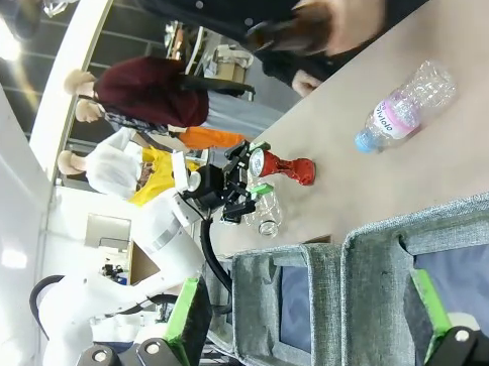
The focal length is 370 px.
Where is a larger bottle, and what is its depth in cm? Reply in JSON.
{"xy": [411, 104], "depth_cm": 43.2}
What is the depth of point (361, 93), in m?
0.605
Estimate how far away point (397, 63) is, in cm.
52.7
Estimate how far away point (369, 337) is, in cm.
42.8
